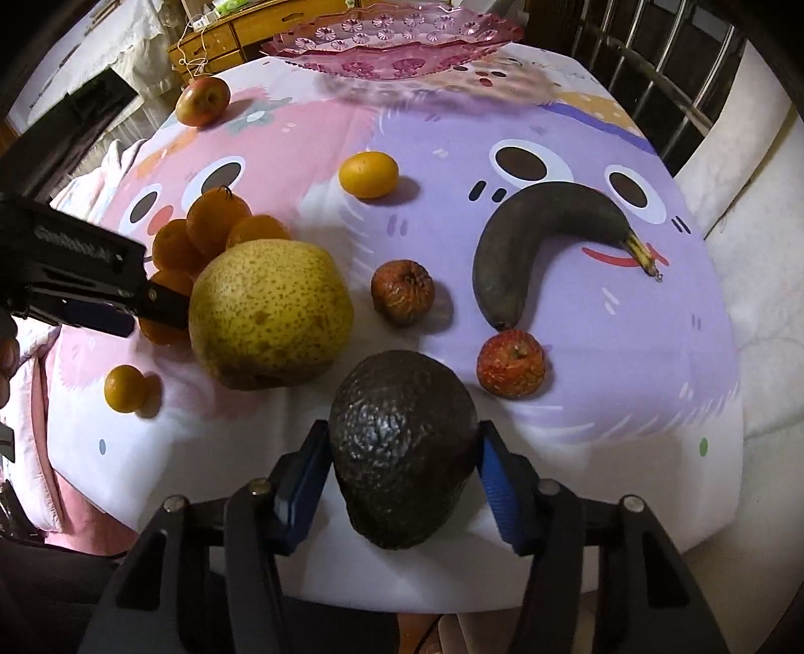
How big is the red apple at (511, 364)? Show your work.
Actual size ≈ 3.1 cm
Edges: (511, 329), (511, 398)
Size in the image = 398 − 329 = 69 px
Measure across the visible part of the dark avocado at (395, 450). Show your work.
Actual size ≈ 5.0 cm
Edges: (331, 450), (476, 450)
Size in the image = 476 − 331 = 145 px
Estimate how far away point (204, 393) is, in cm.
15.3
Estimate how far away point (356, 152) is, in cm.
19.8
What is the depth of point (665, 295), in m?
0.155
